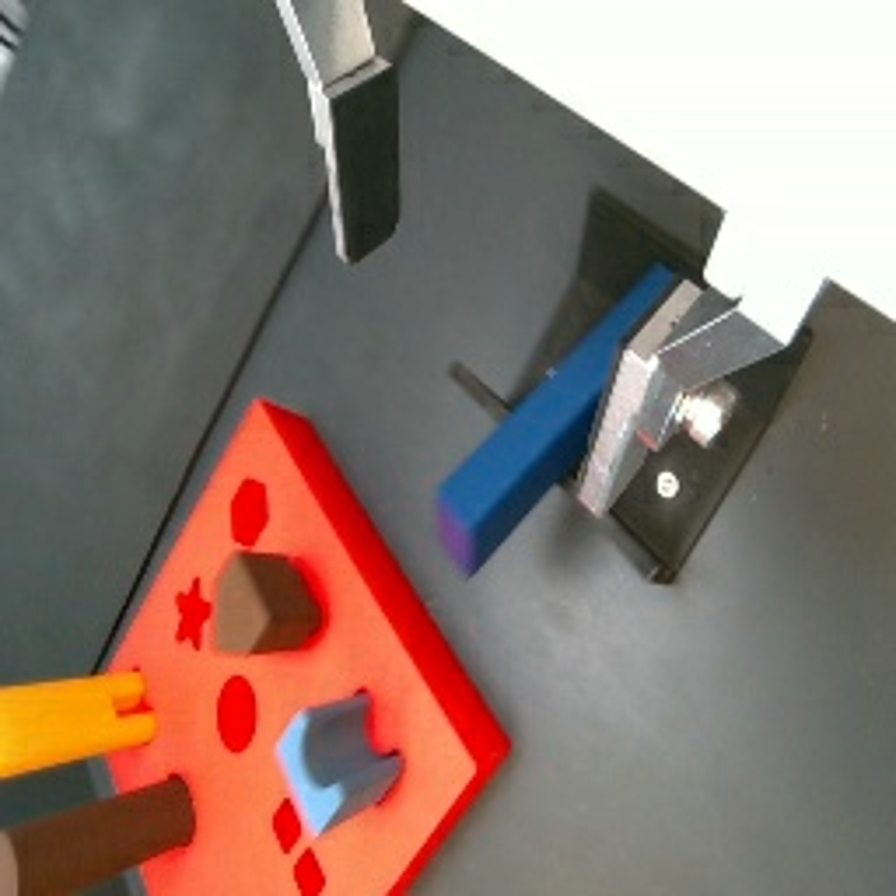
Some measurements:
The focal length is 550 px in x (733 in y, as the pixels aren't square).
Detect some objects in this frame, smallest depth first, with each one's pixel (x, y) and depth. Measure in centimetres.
blue rectangular block: [544, 435], 22.9 cm
light blue block: [327, 761], 26.5 cm
black metal bracket: [663, 516], 28.1 cm
brown pentagonal block: [264, 603], 28.2 cm
brown cylinder: [78, 848], 29.0 cm
orange block: [43, 726], 32.5 cm
red shape sorter board: [274, 484], 35.5 cm

